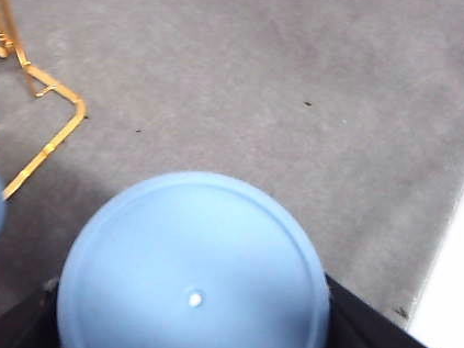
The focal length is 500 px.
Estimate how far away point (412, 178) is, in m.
0.362
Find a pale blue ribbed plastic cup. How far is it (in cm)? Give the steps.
Position in the image: (193, 296)
Endpoints: (58, 303), (328, 303)
Apparent size = 328 − 58 = 270 px
Physical size ≈ 5.6 cm
Distance from the camera = focal length × physical size / apparent size = 500 × 5.6 / 270 = 10.4 cm
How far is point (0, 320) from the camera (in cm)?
10.0
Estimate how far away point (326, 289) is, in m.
0.108
